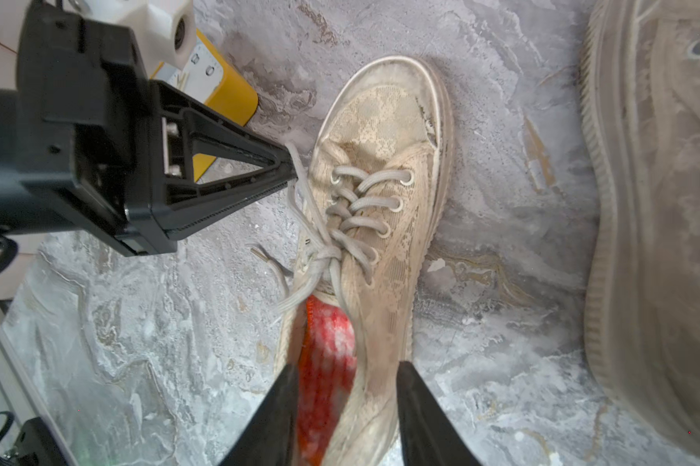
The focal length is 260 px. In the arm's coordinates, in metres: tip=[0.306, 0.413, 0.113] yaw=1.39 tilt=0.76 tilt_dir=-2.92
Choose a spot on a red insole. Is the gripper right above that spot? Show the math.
Red insole: pixel (326, 354)
Going straight down, the gripper lands at: (370, 361)
Error right in the image ≈ -0.029 m
Error up in the image ≈ -0.002 m
Image right, in the arm's axes = (cos(yaw), sin(yaw)) = (cos(1.39), sin(1.39)) = (0.180, 0.984)
Image up, in the arm's axes = (-sin(yaw), cos(yaw)) = (-0.984, 0.180)
Move = error right × image right + error up × image up = -0.029 × (0.180, 0.984) + (-0.002) × (-0.984, 0.180) = (-0.003, -0.029) m
Target = tip + move = (0.306, 0.413) + (-0.003, -0.029) = (0.303, 0.384) m
Length of the move = √((-0.003)² + (-0.029)²) = 0.029 m
Lined up (within 0.02 m)? 0.029 ≥ 0.02, so no
